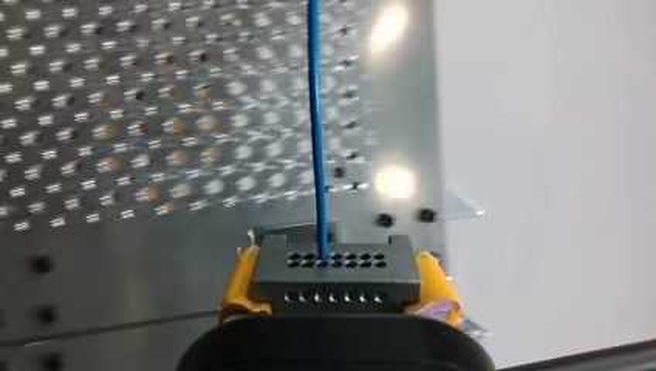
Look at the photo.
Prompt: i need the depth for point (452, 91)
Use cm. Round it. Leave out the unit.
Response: 34

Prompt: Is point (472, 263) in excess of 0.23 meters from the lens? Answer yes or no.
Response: Yes.

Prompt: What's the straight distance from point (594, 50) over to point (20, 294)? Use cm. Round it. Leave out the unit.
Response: 43

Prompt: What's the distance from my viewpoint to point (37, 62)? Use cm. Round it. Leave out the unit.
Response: 27

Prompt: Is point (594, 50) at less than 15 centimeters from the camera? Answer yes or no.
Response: No.

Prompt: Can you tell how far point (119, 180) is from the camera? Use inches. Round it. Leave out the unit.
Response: 11

